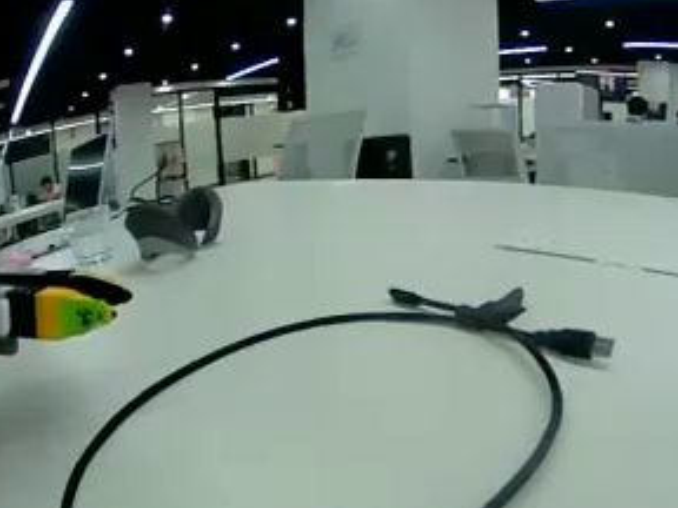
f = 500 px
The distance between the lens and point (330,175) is 174.0 centimetres.
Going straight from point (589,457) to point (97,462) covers 24.7 centimetres.
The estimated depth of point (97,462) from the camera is 22.8 centimetres.
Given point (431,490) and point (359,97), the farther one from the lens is point (359,97).
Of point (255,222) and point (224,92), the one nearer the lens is point (255,222).
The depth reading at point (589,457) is 18.2 centimetres.
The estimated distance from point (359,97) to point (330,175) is 163.0 centimetres.
